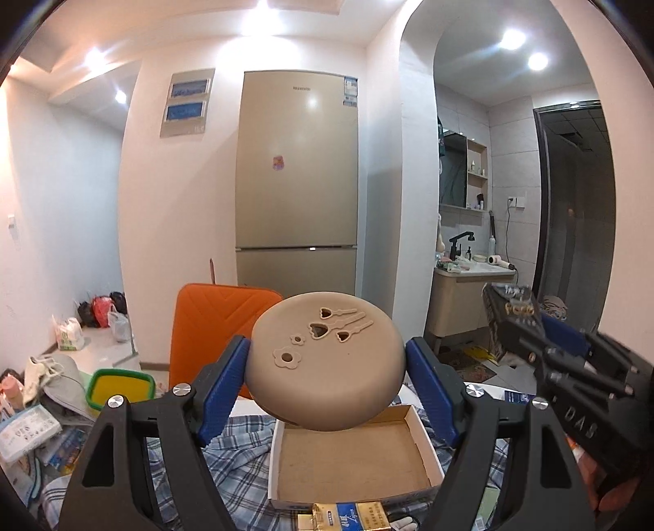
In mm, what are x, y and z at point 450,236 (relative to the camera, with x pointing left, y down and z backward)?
(-970, -279, -1773)

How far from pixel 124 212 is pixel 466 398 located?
1.846 meters

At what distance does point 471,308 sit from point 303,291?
109.8cm

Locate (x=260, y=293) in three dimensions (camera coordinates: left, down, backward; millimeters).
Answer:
(172, 56, -640)

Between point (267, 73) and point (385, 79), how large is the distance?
75.7 cm

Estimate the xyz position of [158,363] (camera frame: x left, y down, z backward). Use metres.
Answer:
(1.271, 0.692, -1.506)

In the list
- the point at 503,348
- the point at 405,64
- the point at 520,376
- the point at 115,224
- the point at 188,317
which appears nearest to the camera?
the point at 503,348

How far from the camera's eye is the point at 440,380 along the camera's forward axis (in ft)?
0.250

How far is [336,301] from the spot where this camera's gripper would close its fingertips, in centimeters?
2.1

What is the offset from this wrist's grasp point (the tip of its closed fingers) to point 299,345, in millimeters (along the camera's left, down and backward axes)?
(12, -2, 20)

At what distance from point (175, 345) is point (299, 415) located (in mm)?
719

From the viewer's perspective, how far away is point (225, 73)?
115.9 cm

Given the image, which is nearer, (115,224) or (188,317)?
(188,317)

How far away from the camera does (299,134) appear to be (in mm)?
928

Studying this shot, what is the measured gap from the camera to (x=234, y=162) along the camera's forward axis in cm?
134.3

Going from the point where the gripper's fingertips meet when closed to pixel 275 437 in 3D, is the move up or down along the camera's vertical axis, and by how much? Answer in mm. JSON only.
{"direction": "down", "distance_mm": 216}

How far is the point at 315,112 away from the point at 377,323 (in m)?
1.070

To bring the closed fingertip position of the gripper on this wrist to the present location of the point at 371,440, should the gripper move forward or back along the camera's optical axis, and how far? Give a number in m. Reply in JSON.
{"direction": "forward", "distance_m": 0.228}

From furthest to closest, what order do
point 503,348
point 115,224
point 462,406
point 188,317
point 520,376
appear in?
point 115,224 > point 520,376 > point 188,317 > point 503,348 > point 462,406

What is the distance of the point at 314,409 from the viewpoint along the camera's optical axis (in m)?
0.086

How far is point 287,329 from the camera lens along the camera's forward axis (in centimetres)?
11.7

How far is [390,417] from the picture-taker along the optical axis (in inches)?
15.72

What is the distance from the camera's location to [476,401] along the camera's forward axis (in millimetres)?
63

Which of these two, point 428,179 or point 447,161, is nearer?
point 428,179

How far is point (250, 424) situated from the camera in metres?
0.383

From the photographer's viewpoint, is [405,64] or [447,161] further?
[447,161]

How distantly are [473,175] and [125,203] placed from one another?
8.380 feet
